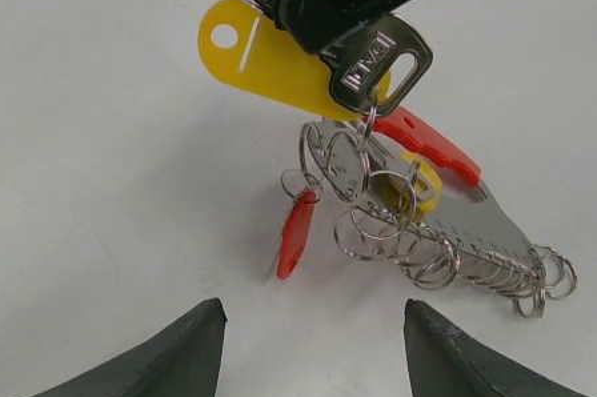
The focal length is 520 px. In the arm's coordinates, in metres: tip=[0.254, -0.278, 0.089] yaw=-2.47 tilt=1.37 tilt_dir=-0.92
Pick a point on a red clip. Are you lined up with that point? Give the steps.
Red clip: pixel (295, 233)
Going straight down, the gripper lands at: (294, 381)
Offset right in the picture: about -0.002 m
Offset up in the picture: about 0.065 m
Picture right, in the arm's axes = (cos(yaw), sin(yaw)) = (cos(-2.47), sin(-2.47)) = (-0.783, -0.622)
Picture up, in the arm's axes = (-sin(yaw), cos(yaw)) = (0.622, -0.783)
Move = offset right * picture right + offset up * picture up = -0.002 * (-0.783, -0.622) + 0.065 * (0.622, -0.783) = (0.042, -0.050) m
Target = tip + move = (0.254, -0.278) + (0.042, -0.050) = (0.296, -0.328) m
Length of the move = sqrt(0.042^2 + (-0.050)^2) = 0.065 m
Lined up (within 0.02 m)? 0.065 >= 0.02, so no
